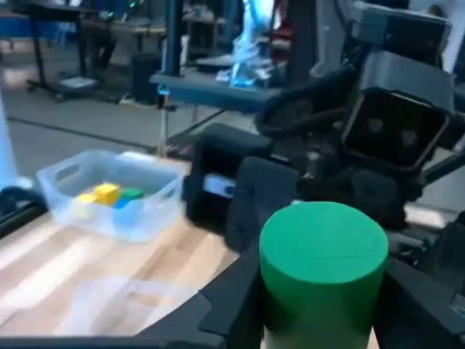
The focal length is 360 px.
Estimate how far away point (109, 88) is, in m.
4.171
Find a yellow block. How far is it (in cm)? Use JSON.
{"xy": [108, 190], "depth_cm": 59.7}
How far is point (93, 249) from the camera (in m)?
0.524
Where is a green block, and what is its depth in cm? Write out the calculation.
Location: (324, 246)
Edge pixels: (267, 298), (376, 298)
Apparent size = 376 - 267 = 109 px
True size ≈ 2.7 cm
Depth = focal length · true size / apparent size = 360 · 2.7 / 109 = 8.9 cm
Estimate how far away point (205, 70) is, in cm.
115.0
